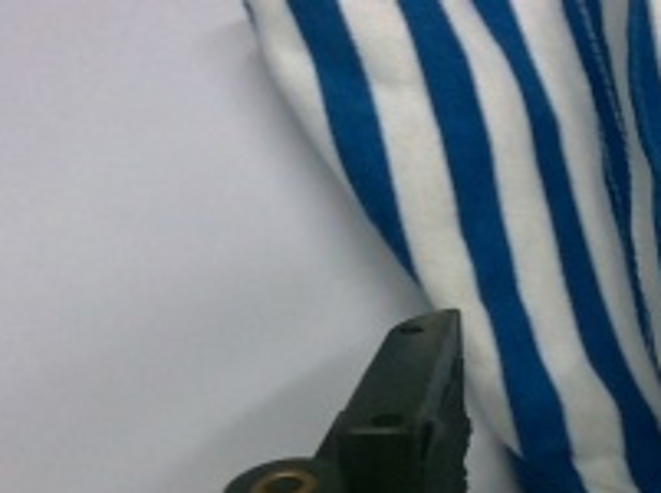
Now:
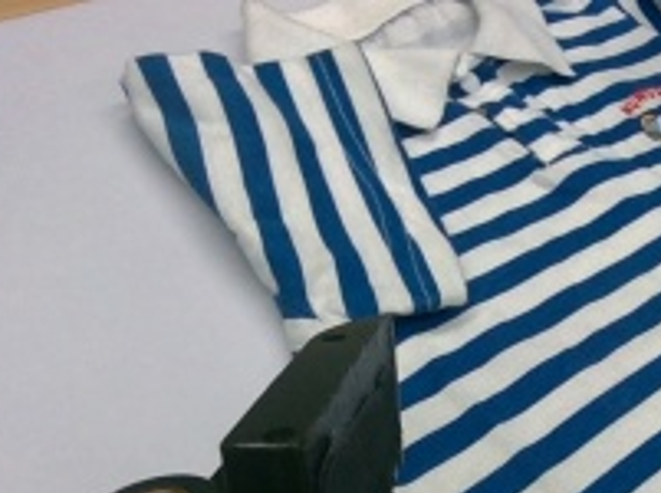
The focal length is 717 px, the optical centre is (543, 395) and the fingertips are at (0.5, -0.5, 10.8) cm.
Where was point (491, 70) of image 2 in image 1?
out of view
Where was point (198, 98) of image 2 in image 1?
[375, 40]
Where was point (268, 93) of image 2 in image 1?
[489, 31]
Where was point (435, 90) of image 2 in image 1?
out of view
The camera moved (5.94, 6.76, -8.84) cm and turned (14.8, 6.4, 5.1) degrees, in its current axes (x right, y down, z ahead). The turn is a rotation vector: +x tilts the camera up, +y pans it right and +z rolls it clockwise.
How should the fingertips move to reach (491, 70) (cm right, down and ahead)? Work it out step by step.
Same point in image 1: out of view, so can't triangulate
Depth by eye ≈ 28.3 cm
Right of the camera = (x - centre x) * depth / focal length = (491 - 543) * 28.3 / 717 = -2.1 cm
Down from the camera = (y - centre y) * depth / focal length = (70 - 395) * 28.3 / 717 = -12.8 cm
From the fingertips = (right, down, depth) - fingertips = (-2.1, -12.8, 28.3) - (0.5, -0.5, 10.8) = (-2.6, -12.3, 17.5) cm
Would the fingertips close on that exact spot? no
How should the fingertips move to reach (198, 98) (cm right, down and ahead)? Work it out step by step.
Same point in image 1: (375, 40)
Lens distortion: small
Without the rotation = (375, 40) rotated by (-14.8, -6.4, -5.1) degrees = (284, 259)
Disparity in y = 259 - 98 = 161 px
Pixels from centre = 259 - 395 = -136 px
Depth = (focal length * move down - pixels from centre * move ahead) / disparity = (717 * 6.76 - (-136) * (-8.84)) / 161 = (4846.92 - 1202.24) / 161 = 3644.68 / 161 = 22.6 cm
Right of the camera = (x - centre x) * depth / focal length = (198 - 543) * 22.6 / 717 = -10.9 cm
Down from the camera = (y - centre y) * depth / focal length = (98 - 395) * 22.6 / 717 = -9.4 cm
From the fingertips = (right, down, depth) - fingertips = (-10.9, -9.4, 22.6) - (0.5, -0.5, 10.8) = (-11.4, -8.9, 11.8) cm
Would the fingertips close on that exact spot? no
